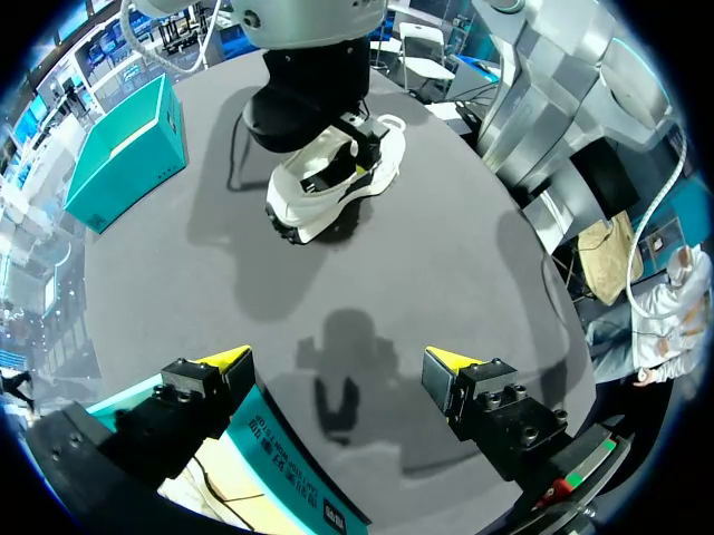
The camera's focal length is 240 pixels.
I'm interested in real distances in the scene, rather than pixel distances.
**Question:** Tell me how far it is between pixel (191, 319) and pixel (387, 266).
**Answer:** Approximately 318mm.

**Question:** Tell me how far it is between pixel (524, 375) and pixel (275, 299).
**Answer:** Approximately 454mm.

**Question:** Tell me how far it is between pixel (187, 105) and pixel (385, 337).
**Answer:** Approximately 821mm.

